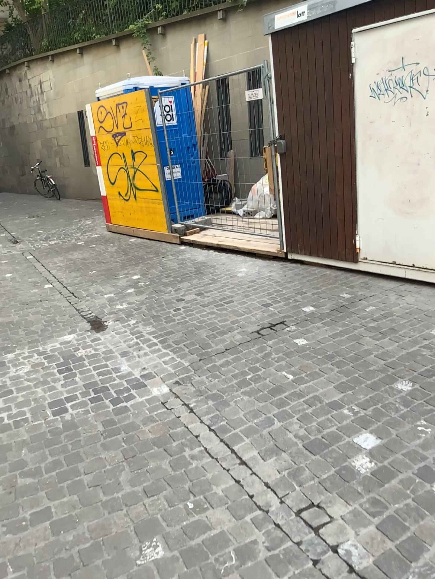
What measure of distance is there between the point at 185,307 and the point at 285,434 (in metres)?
2.07

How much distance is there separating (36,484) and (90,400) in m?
0.74

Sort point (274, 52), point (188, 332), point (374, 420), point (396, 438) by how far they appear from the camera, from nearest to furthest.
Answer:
point (396, 438), point (374, 420), point (188, 332), point (274, 52)

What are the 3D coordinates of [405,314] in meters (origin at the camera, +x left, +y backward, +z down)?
(-1.45, -3.70, 0.24)

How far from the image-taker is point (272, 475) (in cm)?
223

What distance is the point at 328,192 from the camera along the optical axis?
4730 millimetres

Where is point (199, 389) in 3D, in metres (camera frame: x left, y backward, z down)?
(0.11, -3.02, 0.66)

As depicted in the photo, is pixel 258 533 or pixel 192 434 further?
pixel 192 434

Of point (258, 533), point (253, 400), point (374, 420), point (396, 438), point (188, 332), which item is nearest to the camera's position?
point (258, 533)

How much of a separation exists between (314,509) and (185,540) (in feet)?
1.80

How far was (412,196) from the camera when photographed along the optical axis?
13.3 feet

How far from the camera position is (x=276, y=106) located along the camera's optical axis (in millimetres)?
4977

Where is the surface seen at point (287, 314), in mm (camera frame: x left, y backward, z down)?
(-591, -4004, 259)

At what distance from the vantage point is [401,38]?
12.4ft

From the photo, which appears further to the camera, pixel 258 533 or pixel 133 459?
pixel 133 459

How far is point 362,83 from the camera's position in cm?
411

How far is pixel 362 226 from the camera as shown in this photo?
4.55 metres

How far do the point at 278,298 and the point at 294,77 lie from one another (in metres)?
2.16

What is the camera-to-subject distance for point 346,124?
435cm

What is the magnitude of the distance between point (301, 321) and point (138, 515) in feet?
7.11

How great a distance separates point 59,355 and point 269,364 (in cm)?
162

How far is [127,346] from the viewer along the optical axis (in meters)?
3.74

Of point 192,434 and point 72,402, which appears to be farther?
point 72,402
